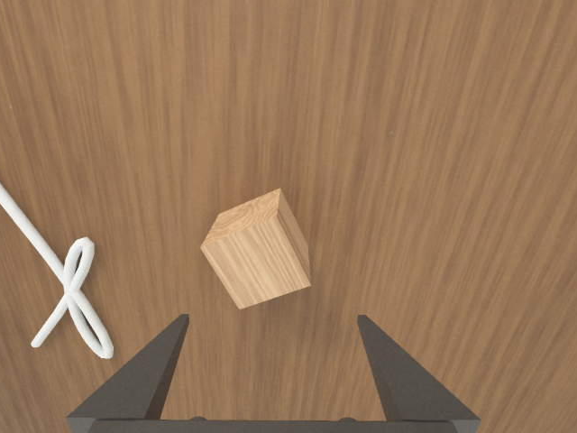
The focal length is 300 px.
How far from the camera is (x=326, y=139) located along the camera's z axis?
0.15 m

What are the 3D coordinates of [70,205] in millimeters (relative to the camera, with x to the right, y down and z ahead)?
(-124, -6, 166)

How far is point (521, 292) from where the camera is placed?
0.607 feet

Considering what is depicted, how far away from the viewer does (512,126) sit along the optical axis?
0.482 feet

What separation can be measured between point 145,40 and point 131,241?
10.7 centimetres

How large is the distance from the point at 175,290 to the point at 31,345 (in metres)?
0.13

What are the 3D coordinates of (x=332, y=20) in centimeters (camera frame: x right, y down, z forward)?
(1.8, -8.3, 13.0)

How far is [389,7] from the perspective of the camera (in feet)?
0.42

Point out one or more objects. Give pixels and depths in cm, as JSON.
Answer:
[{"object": "block", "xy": [259, 250], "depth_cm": 13.3}]

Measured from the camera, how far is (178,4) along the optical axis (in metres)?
0.13

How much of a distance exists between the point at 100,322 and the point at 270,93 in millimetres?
184

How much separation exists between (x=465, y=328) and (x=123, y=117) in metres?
0.23

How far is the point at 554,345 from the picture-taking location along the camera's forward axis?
0.659ft

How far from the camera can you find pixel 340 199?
16.3 cm

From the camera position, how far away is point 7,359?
0.22 m
